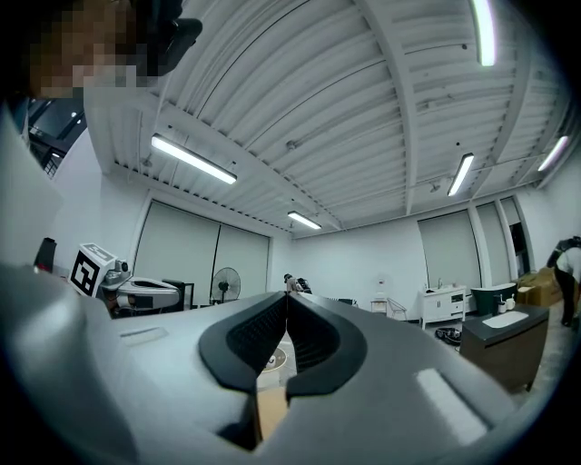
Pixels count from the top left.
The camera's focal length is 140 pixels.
1. Depth to the surface at (x=358, y=258), please. Give it in feet. Tell me briefly.
The surface at (x=358, y=258) sits 12.1 feet from the camera.
2. For this image, determine the depth of the surface at (x=312, y=261). Give it in feet. Use a full sentence.
The distance from the camera to the surface at (x=312, y=261) is 15.2 feet.
3. For this image, determine the depth of the surface at (x=188, y=248). Give it in feet. Tell me briefly.
The depth of the surface at (x=188, y=248) is 9.2 feet.
4. Let me check the distance from the surface at (x=249, y=267) to the surface at (x=320, y=237). Give it in feet. Use a full sentence.
A straight line from the surface at (x=249, y=267) to the surface at (x=320, y=237) would be 8.4 feet long.
